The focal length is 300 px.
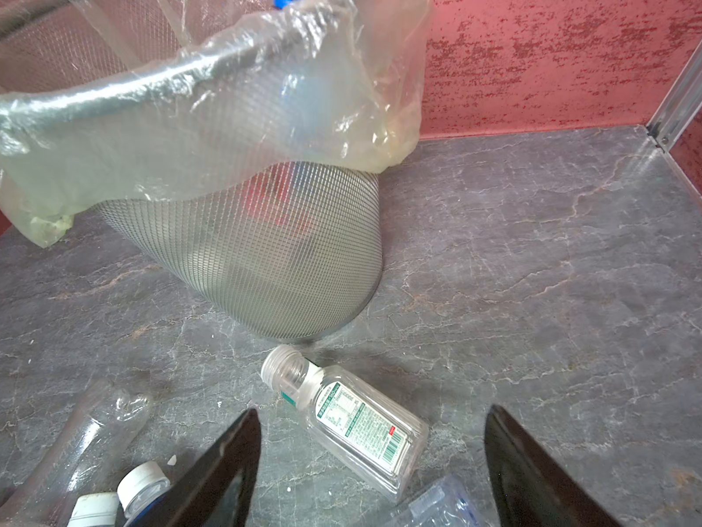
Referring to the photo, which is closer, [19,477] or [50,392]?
[19,477]

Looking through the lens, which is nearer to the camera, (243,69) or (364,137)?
(243,69)

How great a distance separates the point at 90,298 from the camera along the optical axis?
17.77 inches

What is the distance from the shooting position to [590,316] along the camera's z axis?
0.991 feet

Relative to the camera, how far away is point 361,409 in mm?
245

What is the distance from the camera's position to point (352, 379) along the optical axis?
0.265 metres

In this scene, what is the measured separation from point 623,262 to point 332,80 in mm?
389

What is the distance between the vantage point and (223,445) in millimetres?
80

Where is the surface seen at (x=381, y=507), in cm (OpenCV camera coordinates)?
(2.7, 19.5, 25.7)

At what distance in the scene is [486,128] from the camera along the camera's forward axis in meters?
0.498

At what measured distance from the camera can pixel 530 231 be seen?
1.222 feet

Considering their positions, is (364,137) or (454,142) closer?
(364,137)

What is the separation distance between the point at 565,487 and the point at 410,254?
33.5cm

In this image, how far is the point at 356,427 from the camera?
0.784ft

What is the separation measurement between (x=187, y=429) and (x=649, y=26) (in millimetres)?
736

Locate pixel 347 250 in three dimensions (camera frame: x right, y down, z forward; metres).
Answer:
(-0.003, -0.012, 0.267)

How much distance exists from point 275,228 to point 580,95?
0.533m

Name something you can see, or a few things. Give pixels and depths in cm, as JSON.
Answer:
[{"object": "crinkled translucent bag", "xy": [181, 123], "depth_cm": 11.9}]
